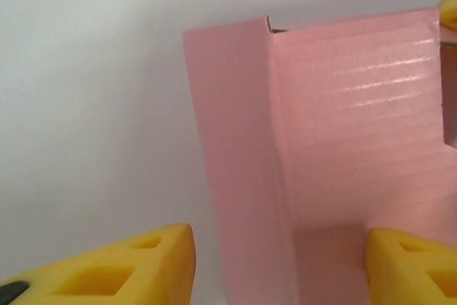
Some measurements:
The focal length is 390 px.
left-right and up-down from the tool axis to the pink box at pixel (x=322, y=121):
right: 0.3 in, up: 1.1 in
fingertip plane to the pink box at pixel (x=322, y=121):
0.5 in
